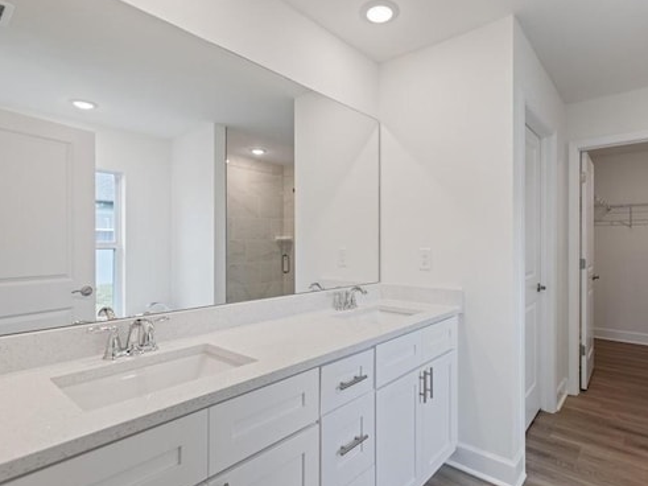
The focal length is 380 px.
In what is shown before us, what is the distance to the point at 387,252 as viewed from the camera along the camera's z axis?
2366 millimetres

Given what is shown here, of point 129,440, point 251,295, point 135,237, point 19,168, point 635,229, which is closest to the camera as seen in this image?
point 129,440

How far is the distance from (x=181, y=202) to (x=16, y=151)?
520 mm

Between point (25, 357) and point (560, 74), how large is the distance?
3175 millimetres

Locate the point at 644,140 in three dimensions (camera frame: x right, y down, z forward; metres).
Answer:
(2.40, -0.76, 2.64)

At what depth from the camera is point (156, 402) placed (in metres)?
0.87

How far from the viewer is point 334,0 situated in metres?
1.82

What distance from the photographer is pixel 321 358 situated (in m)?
1.19

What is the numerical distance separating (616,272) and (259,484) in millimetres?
5060

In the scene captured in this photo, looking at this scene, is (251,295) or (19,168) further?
(251,295)

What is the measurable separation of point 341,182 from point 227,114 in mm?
760

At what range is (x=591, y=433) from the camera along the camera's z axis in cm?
223

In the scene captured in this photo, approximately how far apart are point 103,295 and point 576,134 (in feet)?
11.2

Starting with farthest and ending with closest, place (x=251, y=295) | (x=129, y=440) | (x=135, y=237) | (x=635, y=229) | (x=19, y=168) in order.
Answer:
(x=635, y=229) → (x=251, y=295) → (x=135, y=237) → (x=19, y=168) → (x=129, y=440)

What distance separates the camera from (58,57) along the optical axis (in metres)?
1.29

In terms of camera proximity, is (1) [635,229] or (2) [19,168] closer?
(2) [19,168]

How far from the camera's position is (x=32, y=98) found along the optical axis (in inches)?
48.6

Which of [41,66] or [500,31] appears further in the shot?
[500,31]

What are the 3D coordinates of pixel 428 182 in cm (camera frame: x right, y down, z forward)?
(62, -35, 216)

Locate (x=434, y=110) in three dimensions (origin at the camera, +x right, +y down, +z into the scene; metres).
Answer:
(0.64, -0.76, 2.14)

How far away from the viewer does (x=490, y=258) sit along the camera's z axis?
190 centimetres

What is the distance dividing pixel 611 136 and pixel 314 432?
311cm

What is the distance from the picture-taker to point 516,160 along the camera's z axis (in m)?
1.86
